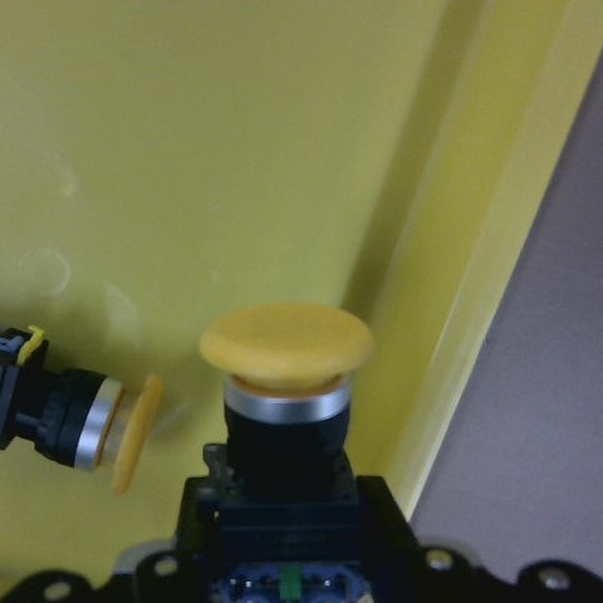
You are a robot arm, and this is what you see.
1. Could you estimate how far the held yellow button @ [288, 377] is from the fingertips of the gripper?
48mm
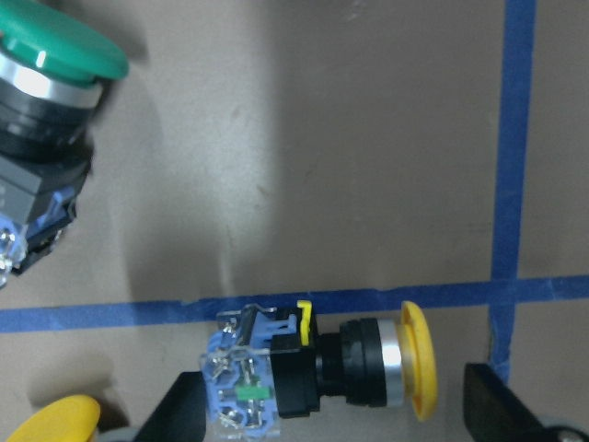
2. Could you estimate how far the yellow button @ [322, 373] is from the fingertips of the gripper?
25mm
